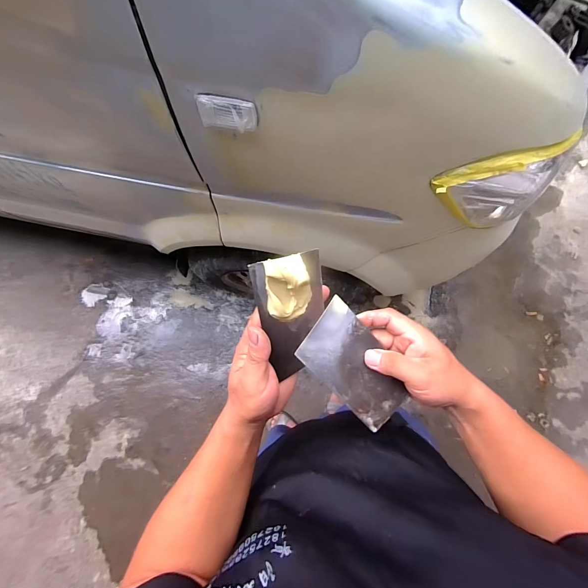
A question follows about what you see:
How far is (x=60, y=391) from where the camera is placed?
1.373m

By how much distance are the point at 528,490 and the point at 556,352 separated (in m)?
1.453

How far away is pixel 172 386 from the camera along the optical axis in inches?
56.04

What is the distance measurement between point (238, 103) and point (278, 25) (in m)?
0.094

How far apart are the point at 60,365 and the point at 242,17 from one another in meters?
1.609

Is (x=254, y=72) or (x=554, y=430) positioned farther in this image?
(x=554, y=430)

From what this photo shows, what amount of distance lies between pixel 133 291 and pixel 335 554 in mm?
1502

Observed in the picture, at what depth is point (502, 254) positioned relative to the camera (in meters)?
1.467

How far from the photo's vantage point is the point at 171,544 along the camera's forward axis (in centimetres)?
30.3

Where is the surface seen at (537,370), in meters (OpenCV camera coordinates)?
(1.073, 0.339, 1.360)

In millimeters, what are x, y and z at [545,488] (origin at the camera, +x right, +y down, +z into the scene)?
(242, 187, 297)

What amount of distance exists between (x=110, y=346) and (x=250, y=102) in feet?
4.605

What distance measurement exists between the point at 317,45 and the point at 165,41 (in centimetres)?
15.9

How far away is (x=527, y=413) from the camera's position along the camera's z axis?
4.300 ft

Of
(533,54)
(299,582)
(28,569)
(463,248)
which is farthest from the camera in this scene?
(28,569)

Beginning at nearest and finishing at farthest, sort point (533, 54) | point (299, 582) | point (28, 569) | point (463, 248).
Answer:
point (299, 582) → point (533, 54) → point (463, 248) → point (28, 569)

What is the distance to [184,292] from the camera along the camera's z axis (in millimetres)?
1467

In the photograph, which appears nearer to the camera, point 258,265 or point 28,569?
point 258,265

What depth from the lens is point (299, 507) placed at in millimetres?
310

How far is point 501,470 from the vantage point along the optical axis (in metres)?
0.317

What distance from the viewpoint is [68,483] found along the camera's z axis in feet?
4.187

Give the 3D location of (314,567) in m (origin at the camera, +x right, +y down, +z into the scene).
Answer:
(0.014, 0.188, 0.212)

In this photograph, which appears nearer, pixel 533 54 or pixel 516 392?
pixel 533 54
